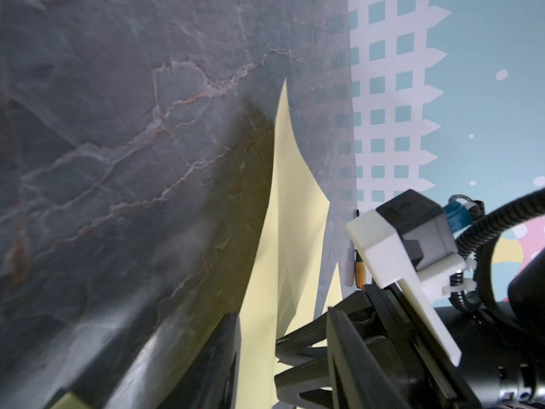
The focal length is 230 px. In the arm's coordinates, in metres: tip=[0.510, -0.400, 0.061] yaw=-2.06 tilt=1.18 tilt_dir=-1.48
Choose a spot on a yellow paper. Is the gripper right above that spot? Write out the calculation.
Yellow paper: at (289, 250)
Going straight down, the gripper lands at: (209, 310)
Gap right in the picture ~ 0.094 m
Gap up in the picture ~ 0.014 m
Picture right, in the arm's axes = (cos(yaw), sin(yaw)) = (cos(-2.06), sin(-2.06)) = (-0.470, -0.883)
Picture up, in the arm's axes = (-sin(yaw), cos(yaw)) = (0.883, -0.470)
Move = gap right * picture right + gap up * picture up = 0.094 * (-0.470, -0.883) + 0.014 * (0.883, -0.470) = (-0.032, -0.090) m
Target = tip + move = (0.510, -0.400) + (-0.032, -0.090) = (0.478, -0.490) m
Length of the move = sqrt((-0.032)**2 + (-0.090)**2) = 0.096 m
Lined up (within 0.02 m)? 0.096 >= 0.02, so no
